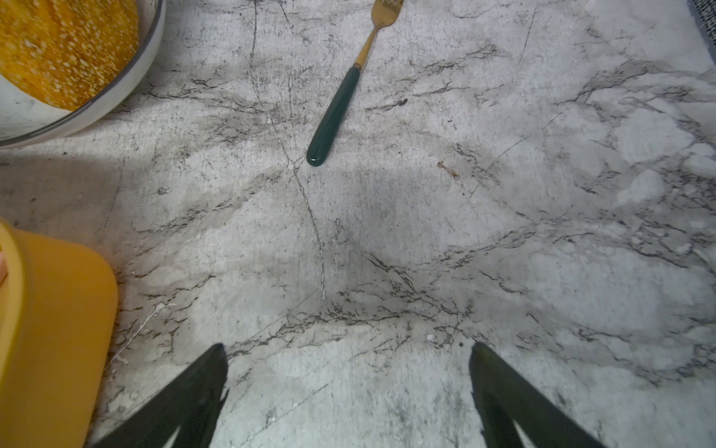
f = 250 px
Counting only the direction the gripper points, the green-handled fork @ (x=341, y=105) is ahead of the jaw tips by 5.9 in.
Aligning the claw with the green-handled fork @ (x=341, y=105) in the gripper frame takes 0.3 in left and 2.9 in up.
